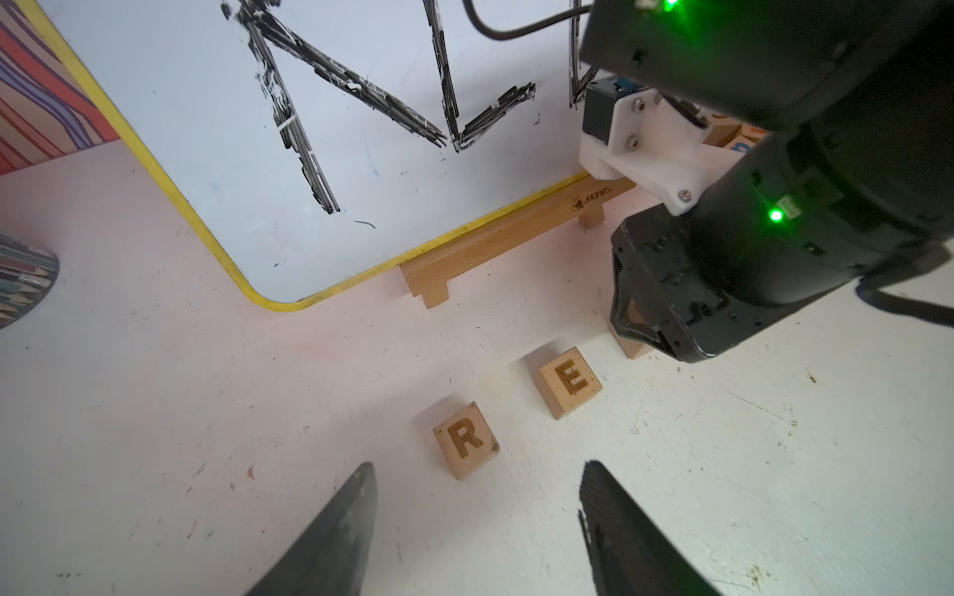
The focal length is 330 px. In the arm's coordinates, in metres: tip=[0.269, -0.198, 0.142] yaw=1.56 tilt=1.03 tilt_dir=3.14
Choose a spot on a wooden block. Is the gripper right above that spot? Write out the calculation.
Wooden block: pixel (465, 437)
Where the gripper would land: (480, 500)
Error right in the image ≈ -0.008 m
Error up in the image ≈ 0.028 m
Image right, in the arm's axes = (cos(yaw), sin(yaw)) = (cos(1.56), sin(1.56)) = (0.011, 1.000)
Image up, in the arm's axes = (-sin(yaw), cos(yaw)) = (-1.000, 0.011)
Move = error right × image right + error up × image up = -0.008 × (0.011, 1.000) + 0.028 × (-1.000, 0.011) = (-0.028, -0.008) m
Target = tip + move = (0.269, -0.198) + (-0.028, -0.008) = (0.241, -0.206) m
Distance to move = √((-0.028)² + (-0.008)²) = 0.029 m
Lined up (within 0.02 m)? 0.029 ≥ 0.02, so no
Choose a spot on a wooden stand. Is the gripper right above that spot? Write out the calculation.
Wooden stand: pixel (578, 201)
Where the gripper would land: (480, 500)
Error right in the image ≈ 0.071 m
Error up in the image ≈ 0.173 m
Image right, in the arm's axes = (cos(yaw), sin(yaw)) = (cos(1.56), sin(1.56)) = (0.011, 1.000)
Image up, in the arm's axes = (-sin(yaw), cos(yaw)) = (-1.000, 0.011)
Move = error right × image right + error up × image up = 0.071 × (0.011, 1.000) + 0.173 × (-1.000, 0.011) = (-0.172, 0.073) m
Target = tip + move = (0.269, -0.198) + (-0.172, 0.073) = (0.097, -0.125) m
Distance to move = √((-0.172)² + 0.073²) = 0.187 m
Lined up (within 0.02 m)? 0.187 ≥ 0.02, so no
